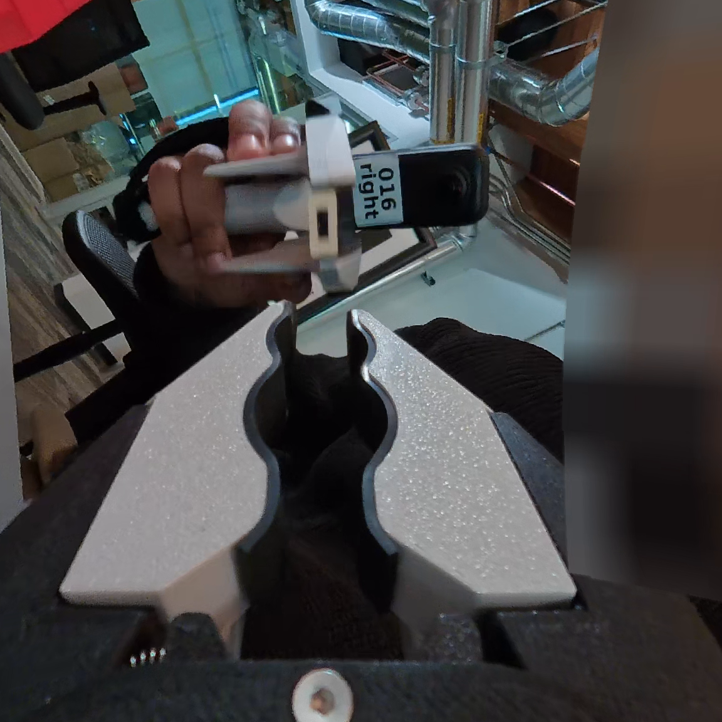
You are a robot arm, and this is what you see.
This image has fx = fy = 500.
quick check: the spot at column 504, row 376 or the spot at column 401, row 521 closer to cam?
The spot at column 401, row 521.
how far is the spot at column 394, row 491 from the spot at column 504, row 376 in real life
About 30.8 cm.
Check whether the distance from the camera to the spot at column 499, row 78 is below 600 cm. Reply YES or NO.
YES.
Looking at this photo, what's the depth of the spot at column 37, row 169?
About 386.4 cm.
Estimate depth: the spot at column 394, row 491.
About 7.9 cm.
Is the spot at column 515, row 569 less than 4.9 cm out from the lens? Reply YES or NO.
NO.
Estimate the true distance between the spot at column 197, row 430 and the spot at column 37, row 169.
About 481.6 cm.
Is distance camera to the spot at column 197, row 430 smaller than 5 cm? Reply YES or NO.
NO.
